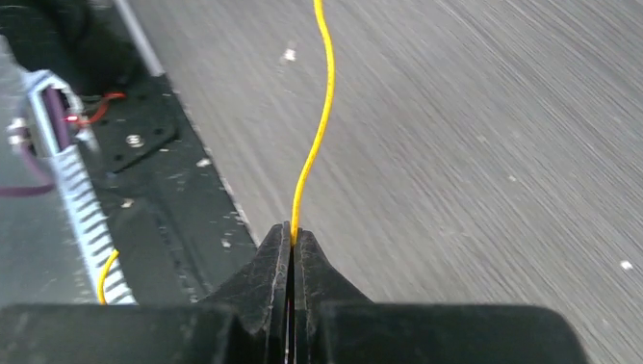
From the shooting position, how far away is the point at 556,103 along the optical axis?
0.971 feet

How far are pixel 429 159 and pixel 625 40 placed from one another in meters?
0.16

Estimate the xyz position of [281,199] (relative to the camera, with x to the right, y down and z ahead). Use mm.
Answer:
(-30, 13, 310)

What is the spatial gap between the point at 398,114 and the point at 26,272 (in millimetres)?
327

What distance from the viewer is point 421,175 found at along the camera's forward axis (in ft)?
0.97

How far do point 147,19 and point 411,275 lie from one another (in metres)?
0.34

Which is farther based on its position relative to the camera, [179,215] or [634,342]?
[179,215]

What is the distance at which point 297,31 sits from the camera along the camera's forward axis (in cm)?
35.8

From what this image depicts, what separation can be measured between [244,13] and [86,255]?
0.818ft

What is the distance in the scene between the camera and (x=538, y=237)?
0.27m

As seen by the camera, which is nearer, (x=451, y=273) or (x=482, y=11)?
(x=451, y=273)

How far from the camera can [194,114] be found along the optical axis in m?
0.35

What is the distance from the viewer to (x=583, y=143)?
0.931 ft

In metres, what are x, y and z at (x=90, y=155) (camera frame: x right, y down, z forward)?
(-0.201, -0.023, 0.351)

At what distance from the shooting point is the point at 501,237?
274mm

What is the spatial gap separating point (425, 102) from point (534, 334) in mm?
295

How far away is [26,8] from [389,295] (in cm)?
29.9

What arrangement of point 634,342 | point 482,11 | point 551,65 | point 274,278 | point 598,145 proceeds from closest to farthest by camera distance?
point 274,278 < point 634,342 < point 598,145 < point 551,65 < point 482,11

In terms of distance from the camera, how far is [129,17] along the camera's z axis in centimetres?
40.1

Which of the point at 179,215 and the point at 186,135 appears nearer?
the point at 179,215

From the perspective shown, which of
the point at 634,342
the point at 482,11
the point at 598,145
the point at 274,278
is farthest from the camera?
the point at 482,11

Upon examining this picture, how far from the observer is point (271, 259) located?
109 mm

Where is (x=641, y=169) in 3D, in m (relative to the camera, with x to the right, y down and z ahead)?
(0.202, -0.007, 0.272)
